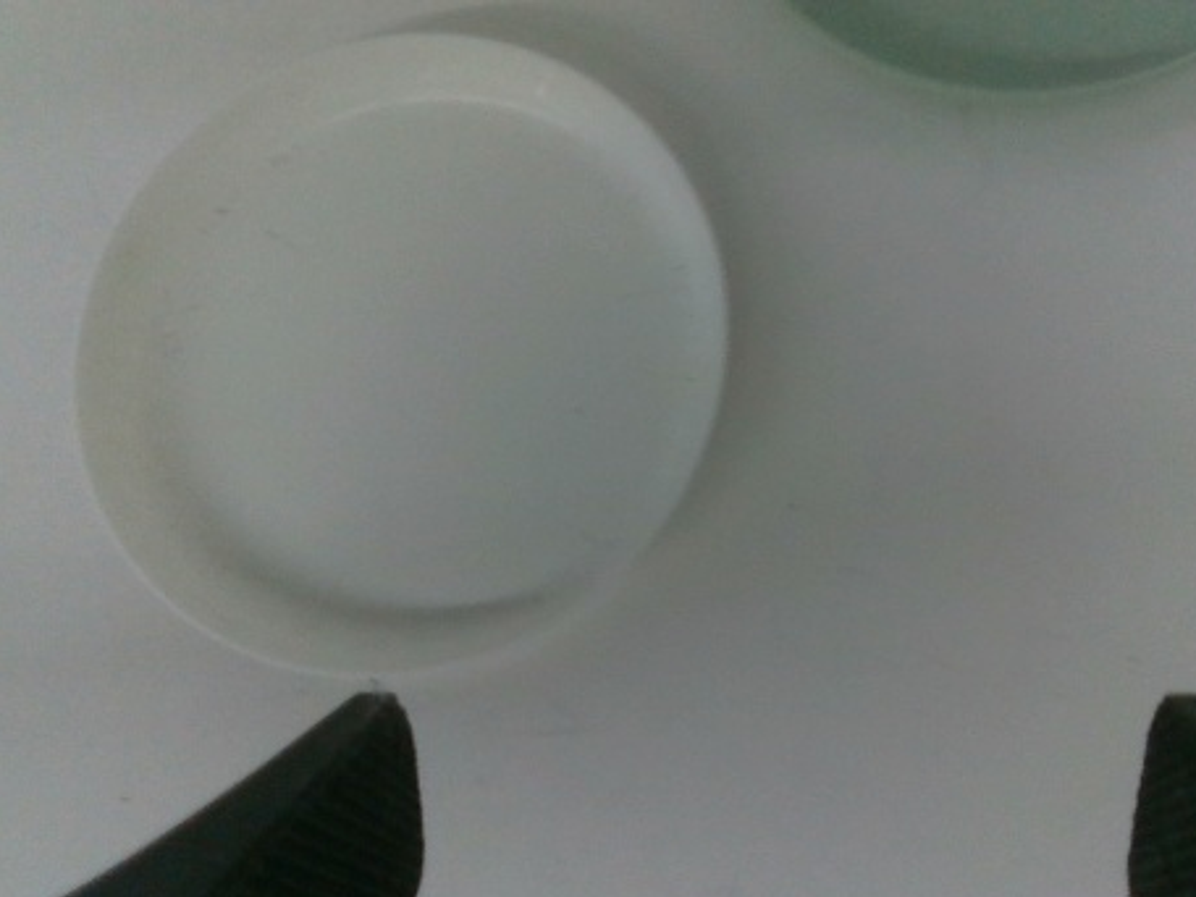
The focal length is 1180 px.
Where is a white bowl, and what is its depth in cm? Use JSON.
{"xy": [410, 344], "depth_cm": 34.6}
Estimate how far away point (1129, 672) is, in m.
0.30
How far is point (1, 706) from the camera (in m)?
0.33
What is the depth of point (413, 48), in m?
0.37
